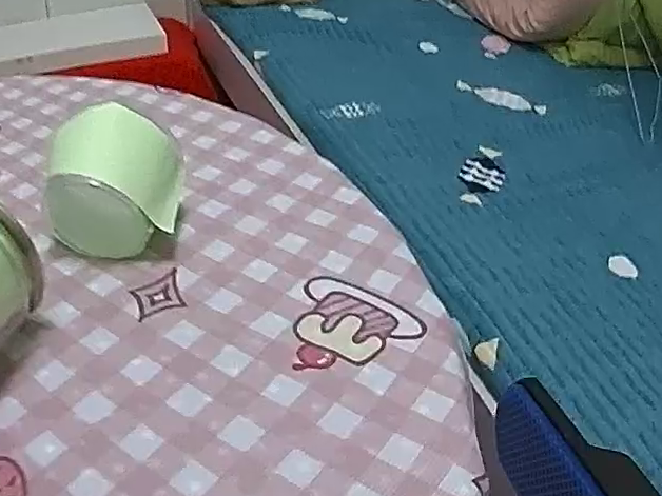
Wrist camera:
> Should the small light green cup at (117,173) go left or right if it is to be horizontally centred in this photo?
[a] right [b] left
[a]
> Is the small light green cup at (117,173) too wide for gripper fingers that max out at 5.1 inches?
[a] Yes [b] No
[b]
